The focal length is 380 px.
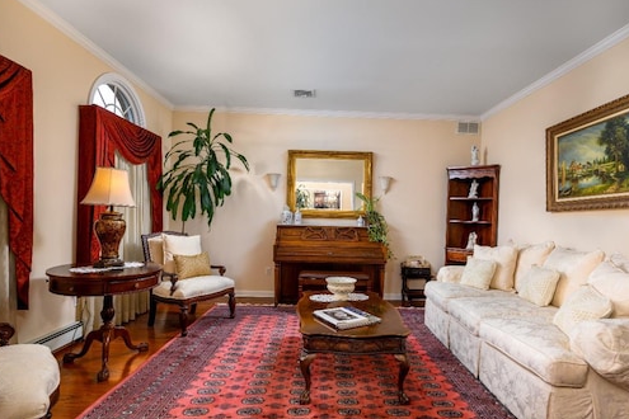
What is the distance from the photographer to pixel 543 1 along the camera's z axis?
2.61 metres

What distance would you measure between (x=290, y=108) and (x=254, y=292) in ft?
8.73

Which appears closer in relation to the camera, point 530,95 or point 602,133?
point 602,133

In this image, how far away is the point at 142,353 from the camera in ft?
10.5

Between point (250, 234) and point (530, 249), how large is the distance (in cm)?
352

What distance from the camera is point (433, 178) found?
5534 mm

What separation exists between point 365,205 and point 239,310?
2.23m

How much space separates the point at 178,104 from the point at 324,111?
2.04 metres

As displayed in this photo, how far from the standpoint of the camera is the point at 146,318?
4.36 meters

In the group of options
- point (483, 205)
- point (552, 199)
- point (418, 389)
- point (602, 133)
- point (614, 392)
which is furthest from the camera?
point (483, 205)

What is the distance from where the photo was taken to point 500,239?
16.2 ft

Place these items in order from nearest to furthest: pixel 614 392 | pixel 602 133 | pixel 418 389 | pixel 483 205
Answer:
pixel 614 392 < pixel 418 389 < pixel 602 133 < pixel 483 205

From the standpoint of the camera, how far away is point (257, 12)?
2915 mm

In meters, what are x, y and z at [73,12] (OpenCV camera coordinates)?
(-1.85, -1.52, 3.05)

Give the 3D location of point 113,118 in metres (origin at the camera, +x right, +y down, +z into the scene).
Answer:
(-1.93, -0.87, 3.80)

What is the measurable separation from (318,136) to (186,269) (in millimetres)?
2627

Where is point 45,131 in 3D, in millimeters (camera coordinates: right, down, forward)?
(-2108, -609, 3103)

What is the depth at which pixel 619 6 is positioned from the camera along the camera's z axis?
8.69 feet

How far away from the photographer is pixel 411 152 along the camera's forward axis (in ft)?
18.1

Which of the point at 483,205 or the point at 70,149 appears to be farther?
the point at 483,205

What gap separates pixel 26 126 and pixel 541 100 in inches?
186

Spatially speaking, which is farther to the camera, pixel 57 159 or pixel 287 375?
pixel 57 159

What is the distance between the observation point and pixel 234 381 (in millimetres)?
2622
